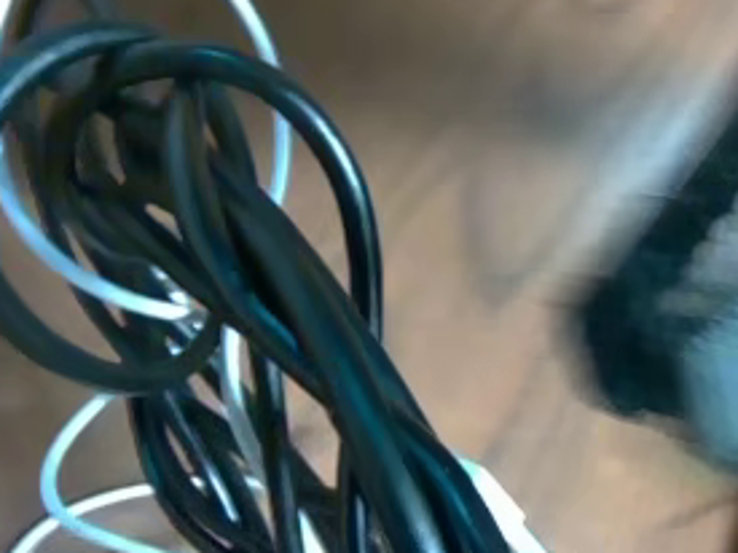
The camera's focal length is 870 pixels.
(1) From the camera, how far is pixel (6, 489), in inches?
Solution: ~9.7 in
(2) the depth at pixel (707, 46), in inches?
Solution: ~19.2 in
(3) Depth of pixel (140, 489) from the viewer, in inches?
Solution: ~10.3 in
(4) need distance pixel (76, 535) to pixel (6, 489)
[inches]
Solution: ~0.8 in
(5) Can you see whether pixel (277, 296) or pixel (76, 535) is farther from the camera?
Solution: pixel (76, 535)
(6) Who's farther from the camera here, pixel (366, 395) or pixel (436, 202)?
Solution: pixel (436, 202)
